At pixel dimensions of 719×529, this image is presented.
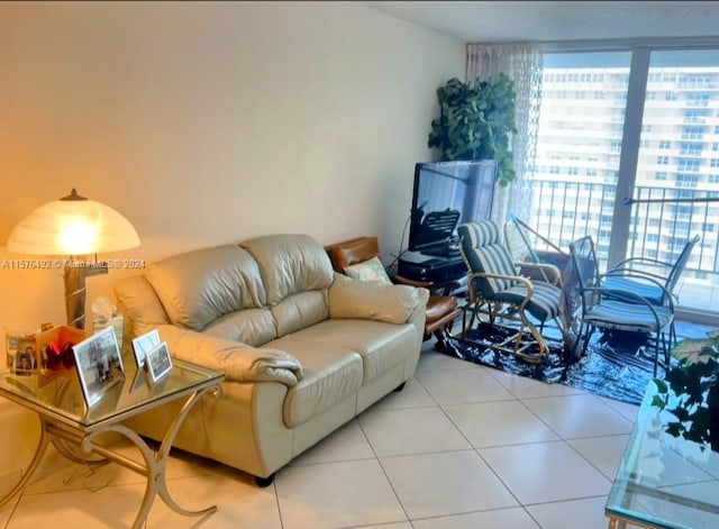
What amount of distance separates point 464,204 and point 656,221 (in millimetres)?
1790

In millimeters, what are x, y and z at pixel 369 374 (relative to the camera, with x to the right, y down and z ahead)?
(45, 517, 2781)

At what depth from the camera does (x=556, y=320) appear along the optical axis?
3.84 metres

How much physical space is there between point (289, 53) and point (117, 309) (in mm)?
1556

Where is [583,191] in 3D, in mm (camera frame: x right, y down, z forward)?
(2002, -652, 5289)

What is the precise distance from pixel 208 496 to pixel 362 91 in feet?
8.46

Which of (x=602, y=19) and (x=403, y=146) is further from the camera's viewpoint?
(x=403, y=146)

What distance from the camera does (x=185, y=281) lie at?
257cm

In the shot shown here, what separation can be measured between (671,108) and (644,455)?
3.39m

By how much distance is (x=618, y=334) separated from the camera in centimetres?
412

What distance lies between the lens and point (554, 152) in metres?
5.16

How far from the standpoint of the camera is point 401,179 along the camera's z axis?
14.6 feet

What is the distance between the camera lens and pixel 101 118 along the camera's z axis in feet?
7.80

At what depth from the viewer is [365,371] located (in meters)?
2.75

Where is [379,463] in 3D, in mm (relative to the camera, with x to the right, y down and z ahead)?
(84, 850, 2531)

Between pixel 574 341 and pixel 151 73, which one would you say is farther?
pixel 574 341

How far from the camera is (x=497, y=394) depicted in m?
3.25

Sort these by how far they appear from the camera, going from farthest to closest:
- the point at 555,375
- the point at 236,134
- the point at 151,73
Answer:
the point at 555,375, the point at 236,134, the point at 151,73

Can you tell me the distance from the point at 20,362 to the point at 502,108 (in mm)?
3827

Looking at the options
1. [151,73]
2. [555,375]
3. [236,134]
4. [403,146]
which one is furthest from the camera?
[403,146]

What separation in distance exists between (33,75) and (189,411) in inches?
52.8

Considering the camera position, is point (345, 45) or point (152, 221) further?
point (345, 45)

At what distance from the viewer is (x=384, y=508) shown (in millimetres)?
2221
